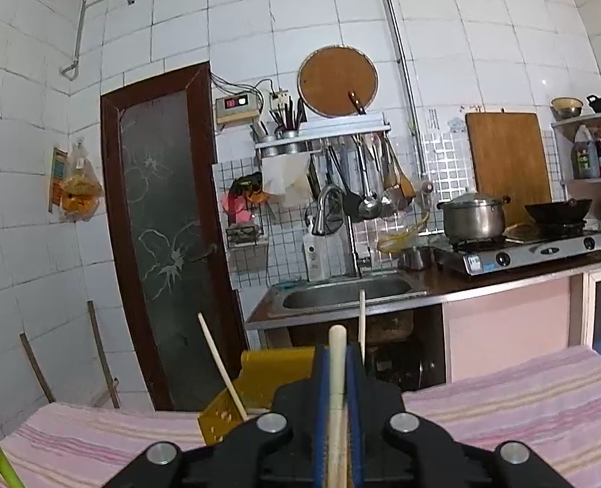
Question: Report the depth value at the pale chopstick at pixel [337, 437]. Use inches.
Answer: 4.0 in

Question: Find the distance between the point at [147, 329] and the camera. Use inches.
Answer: 69.0 in

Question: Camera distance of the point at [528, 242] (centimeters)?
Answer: 114.4 cm

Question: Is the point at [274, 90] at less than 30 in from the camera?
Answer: no

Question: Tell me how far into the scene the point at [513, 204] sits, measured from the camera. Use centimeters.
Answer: 151.4 cm

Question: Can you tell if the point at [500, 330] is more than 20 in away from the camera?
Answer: yes

